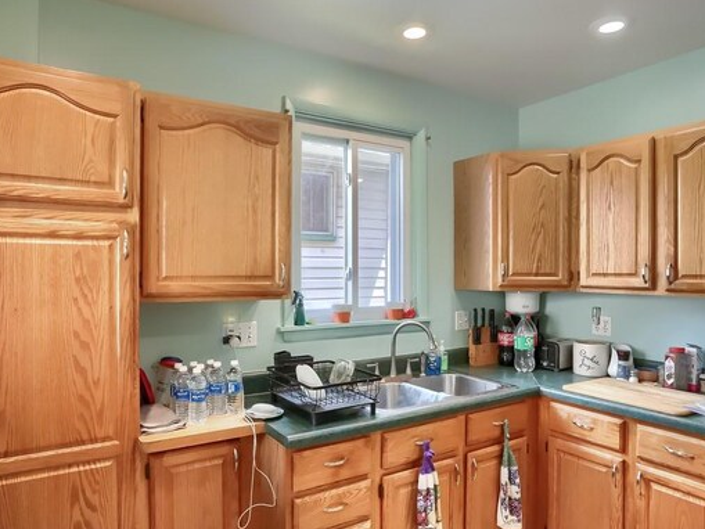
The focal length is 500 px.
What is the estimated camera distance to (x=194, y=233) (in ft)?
5.99

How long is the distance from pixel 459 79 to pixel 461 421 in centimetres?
187

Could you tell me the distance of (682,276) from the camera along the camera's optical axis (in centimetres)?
226

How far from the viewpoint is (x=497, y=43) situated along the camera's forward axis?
7.87 ft

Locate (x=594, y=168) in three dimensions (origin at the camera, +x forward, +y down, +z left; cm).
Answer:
(263, -50, -126)

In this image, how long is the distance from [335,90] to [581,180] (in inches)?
54.5

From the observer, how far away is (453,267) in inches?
119

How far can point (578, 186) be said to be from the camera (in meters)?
2.73

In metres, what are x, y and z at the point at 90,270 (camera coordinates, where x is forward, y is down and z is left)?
(1.56, 0.02, 0.82)

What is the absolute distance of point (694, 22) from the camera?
221cm

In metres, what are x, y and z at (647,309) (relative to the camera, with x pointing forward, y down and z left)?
(2.68, 0.24, -1.56)

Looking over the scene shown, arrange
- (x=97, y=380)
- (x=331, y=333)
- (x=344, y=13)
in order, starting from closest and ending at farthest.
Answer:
(x=97, y=380) < (x=344, y=13) < (x=331, y=333)

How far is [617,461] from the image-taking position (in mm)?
2144

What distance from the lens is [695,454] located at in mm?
1905

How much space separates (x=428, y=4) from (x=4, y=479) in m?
2.22

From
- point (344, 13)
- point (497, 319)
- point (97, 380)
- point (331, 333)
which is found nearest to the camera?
point (97, 380)

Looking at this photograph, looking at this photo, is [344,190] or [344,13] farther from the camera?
[344,190]

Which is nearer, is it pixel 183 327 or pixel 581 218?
pixel 183 327

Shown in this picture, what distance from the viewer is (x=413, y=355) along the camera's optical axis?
2800mm

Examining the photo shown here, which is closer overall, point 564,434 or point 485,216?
point 564,434

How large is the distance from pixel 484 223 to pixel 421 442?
132cm

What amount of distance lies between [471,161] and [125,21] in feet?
6.17

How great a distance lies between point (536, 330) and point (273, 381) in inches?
68.0
